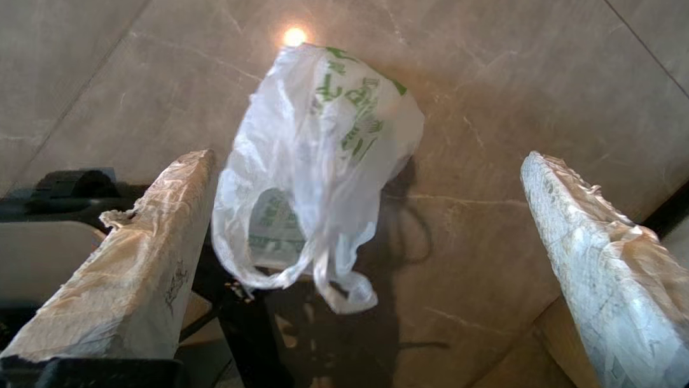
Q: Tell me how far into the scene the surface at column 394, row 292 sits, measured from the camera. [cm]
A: 70.4 cm.
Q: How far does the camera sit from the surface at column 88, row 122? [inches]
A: 23.7 in.
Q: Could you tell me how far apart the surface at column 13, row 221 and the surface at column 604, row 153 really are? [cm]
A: 79.9 cm.
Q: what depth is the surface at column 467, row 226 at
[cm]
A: 68.5 cm.
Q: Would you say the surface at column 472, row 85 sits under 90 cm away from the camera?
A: Yep.
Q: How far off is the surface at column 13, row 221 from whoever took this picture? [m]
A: 0.377 m.
